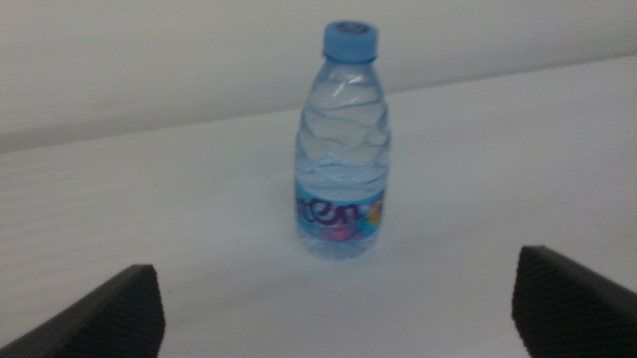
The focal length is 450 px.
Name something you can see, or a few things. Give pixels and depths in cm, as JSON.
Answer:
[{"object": "bottle", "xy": [342, 149], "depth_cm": 27.4}]

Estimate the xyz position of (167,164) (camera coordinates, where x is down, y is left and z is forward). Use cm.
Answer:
(-1.6, 15.1, 44.0)

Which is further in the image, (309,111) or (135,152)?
(135,152)

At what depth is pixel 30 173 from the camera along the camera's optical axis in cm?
42.5

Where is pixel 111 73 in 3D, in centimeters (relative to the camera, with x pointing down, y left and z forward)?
(-11.4, 22.2, 47.7)

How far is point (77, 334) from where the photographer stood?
3.32 inches

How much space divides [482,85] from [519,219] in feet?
0.883

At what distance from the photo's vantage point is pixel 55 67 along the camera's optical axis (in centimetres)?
45.4

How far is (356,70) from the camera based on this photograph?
0.255 meters

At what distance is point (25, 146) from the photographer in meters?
0.489

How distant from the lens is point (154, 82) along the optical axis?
0.498 m

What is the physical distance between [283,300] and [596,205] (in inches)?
11.64

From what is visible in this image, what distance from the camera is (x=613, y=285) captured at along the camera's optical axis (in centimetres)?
9.3

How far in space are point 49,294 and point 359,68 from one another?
264mm

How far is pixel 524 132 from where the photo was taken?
0.507 meters

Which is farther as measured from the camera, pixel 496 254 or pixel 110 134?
pixel 110 134

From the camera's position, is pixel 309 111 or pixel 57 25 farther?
pixel 57 25

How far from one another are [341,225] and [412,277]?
0.248 feet
